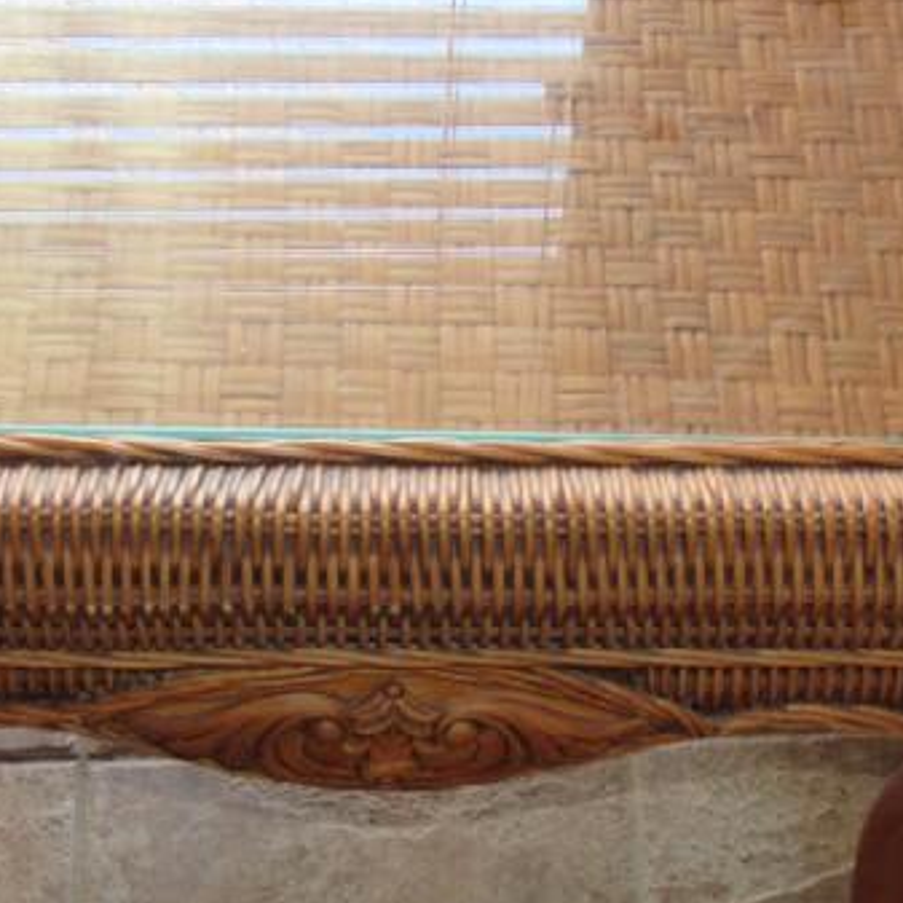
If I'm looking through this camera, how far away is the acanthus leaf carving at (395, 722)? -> 5.0 ft
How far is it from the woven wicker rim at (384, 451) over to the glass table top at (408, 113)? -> 0.7 ft
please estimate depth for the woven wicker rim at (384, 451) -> 4.9 ft
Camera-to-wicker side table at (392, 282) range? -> 5.1 ft
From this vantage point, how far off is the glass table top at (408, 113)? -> 5.3 ft
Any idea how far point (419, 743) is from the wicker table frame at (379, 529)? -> 0.4 ft
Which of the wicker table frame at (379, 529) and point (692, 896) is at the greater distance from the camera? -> point (692, 896)
